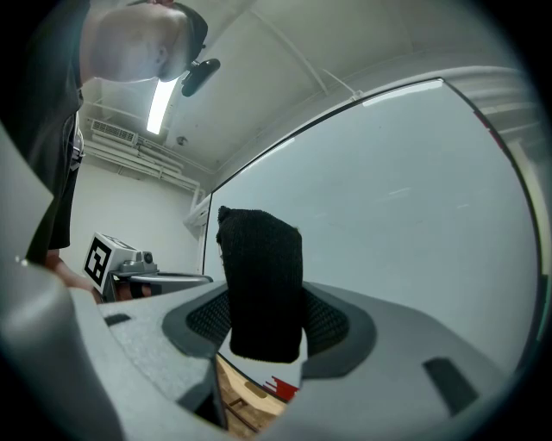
Q: which is deeper the eraser near (263, 285) or the surface at (250, 154)
A: surface at (250, 154)
Q: does the surface at (360, 265) exceed 0.1 m in distance from the camera
A: Yep.
Q: Calculate the distance from the surface at (245, 131) to the eraser near (263, 285). (Unit: m) Digits only.
A: 2.237
Q: How far into the scene is the surface at (164, 183), counting from the camera, in m? Digits only.
A: 2.026
Q: Estimate the camera's range to the surface at (354, 262). (Unit: m) Digits only.
A: 0.230
